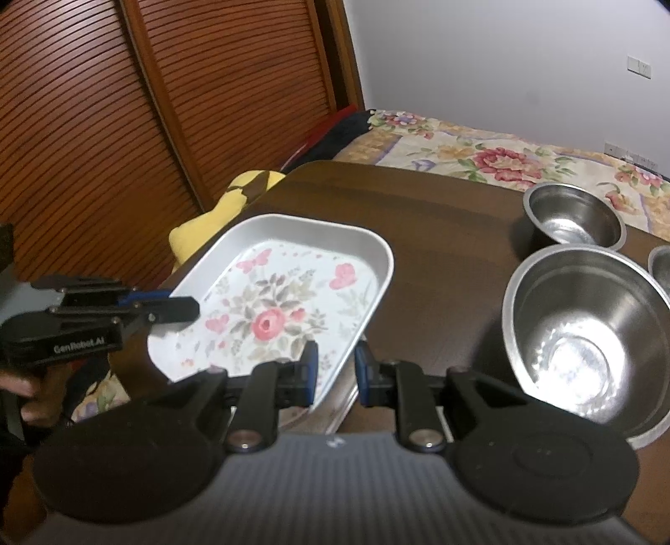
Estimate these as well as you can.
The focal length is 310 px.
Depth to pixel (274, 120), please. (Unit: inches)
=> The camera is 38.8 in from pixel (274, 120).
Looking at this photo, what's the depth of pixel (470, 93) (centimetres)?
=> The camera is 162.3 cm from pixel (470, 93).
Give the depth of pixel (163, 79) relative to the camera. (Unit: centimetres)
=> The depth is 61.2 cm.
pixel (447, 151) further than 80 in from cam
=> No.
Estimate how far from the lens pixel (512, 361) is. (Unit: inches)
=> Roughly 6.2 in.
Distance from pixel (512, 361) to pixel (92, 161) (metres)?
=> About 0.894 m, straight-line.
